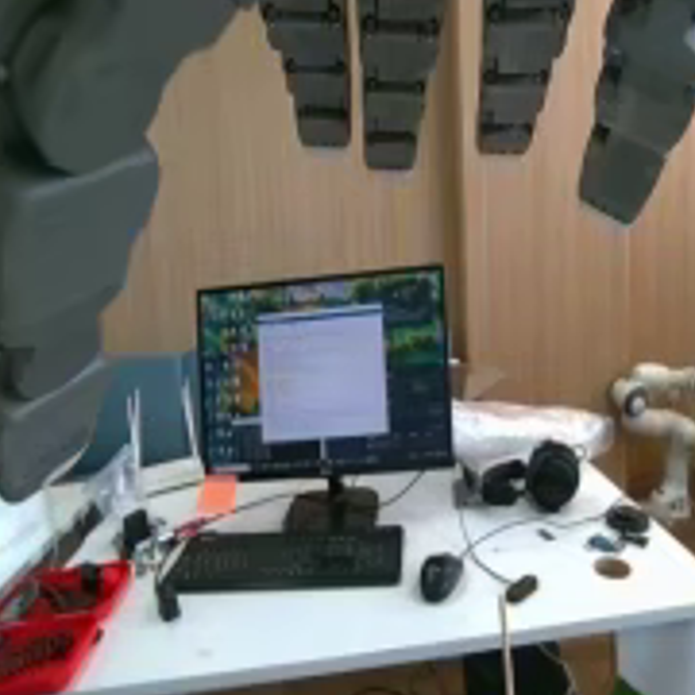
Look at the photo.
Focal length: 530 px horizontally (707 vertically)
the spot at pixel (x=353, y=171) vs the desk seen at (x=291, y=604) depth delta: 6 ft
depth to the monitor seen at (x=322, y=380): 4 ft
distance from camera to the spot at pixel (x=121, y=357): 9 ft
